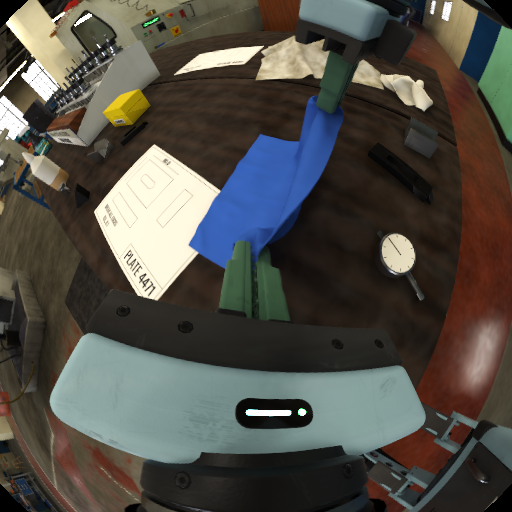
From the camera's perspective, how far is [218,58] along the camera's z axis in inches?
19.87

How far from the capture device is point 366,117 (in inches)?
12.10

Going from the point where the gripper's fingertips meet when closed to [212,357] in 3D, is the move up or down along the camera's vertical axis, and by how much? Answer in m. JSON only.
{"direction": "down", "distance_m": 0.028}

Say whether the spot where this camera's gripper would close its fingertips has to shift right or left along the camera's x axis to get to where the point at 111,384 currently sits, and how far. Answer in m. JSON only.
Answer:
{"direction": "left", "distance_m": 0.029}

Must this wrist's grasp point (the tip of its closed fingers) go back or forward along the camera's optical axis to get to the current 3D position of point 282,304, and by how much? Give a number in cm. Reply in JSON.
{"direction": "back", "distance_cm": 5.7}

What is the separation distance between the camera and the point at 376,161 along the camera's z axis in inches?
10.75

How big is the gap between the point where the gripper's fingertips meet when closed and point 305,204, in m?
0.16

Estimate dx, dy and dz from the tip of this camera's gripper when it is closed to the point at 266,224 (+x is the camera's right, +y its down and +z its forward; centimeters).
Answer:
(1.8, -4.0, 11.4)

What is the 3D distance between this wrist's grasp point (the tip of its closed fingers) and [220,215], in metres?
0.16

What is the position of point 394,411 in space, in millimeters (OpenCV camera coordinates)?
(41, 47, 39)

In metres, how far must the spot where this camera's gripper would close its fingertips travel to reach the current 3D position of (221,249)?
0.13

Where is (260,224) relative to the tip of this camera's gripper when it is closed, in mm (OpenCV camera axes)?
(11, -41, 120)

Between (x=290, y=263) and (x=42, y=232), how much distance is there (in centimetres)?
351.5

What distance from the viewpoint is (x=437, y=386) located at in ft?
2.35

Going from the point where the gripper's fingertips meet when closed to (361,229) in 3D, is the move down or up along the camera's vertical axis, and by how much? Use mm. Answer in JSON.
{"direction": "up", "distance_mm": 34}

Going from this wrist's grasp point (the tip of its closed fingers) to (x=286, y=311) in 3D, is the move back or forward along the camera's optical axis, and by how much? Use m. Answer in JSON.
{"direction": "back", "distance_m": 0.061}

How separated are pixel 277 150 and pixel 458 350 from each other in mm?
1508

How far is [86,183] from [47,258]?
2433 millimetres

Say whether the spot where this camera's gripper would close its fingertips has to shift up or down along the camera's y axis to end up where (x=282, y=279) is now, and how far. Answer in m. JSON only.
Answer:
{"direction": "down", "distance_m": 0.031}

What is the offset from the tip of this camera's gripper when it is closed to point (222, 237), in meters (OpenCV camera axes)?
(-0.042, -0.024, 0.131)
